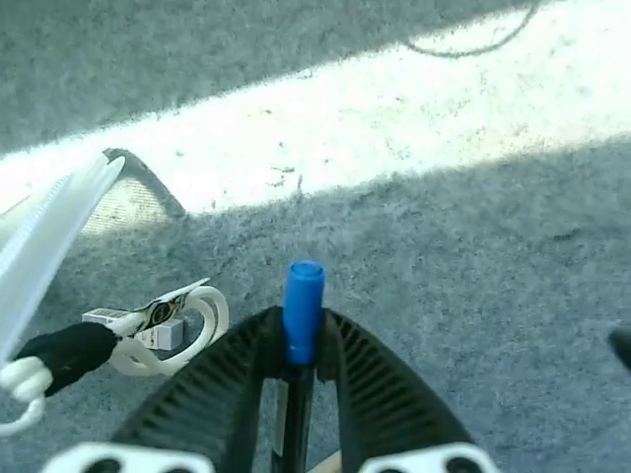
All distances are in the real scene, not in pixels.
**distance the spot at 560,76 and the spot at 305,116**
~5.4 inches

**Please compute the straight-line distance between the spot at 536,62 and the spot at 101,79.**
Around 10.0 inches, point to point.

**Please give distance of the spot at 361,167 from the spot at 222,374.**
Close to 6.9 inches.

**Tell me how far into the scene the spot at 361,167 sits, measured from the camera.**
Roughly 10.0 inches.

**If you measured from the camera, would the spot at 536,62 or the spot at 222,374 be closer?**
That would be the spot at 222,374.

**Given 5 inches, is the spot at 101,79 nearer the camera than that? Yes or no?**
No.

**What's the distance to the spot at 404,20 from the camera position?**
It's 9.5 inches away.

**What distance is the spot at 305,116 from the camera at?**
It's about 10.1 inches away.

